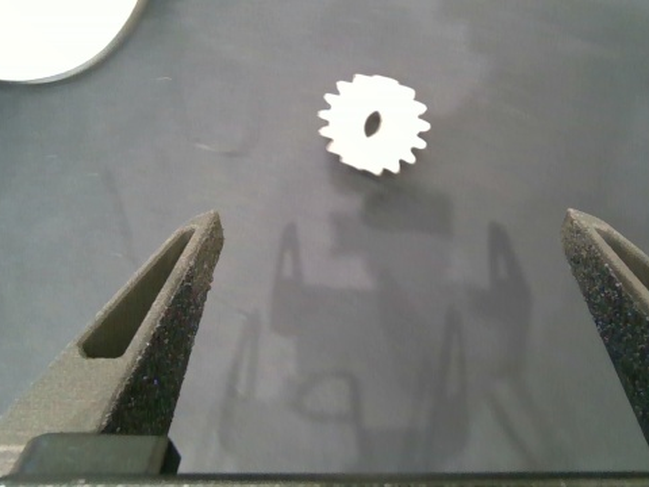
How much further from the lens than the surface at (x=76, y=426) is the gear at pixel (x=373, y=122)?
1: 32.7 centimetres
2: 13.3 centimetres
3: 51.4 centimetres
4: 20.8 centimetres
2
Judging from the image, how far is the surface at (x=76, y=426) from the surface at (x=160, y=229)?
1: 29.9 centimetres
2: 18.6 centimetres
2
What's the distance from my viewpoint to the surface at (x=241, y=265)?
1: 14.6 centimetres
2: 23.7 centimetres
2
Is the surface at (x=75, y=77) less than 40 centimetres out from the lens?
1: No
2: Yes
2
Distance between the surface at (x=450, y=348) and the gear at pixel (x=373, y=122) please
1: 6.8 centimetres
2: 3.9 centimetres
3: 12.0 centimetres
3
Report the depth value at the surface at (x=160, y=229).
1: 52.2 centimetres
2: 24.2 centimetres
2
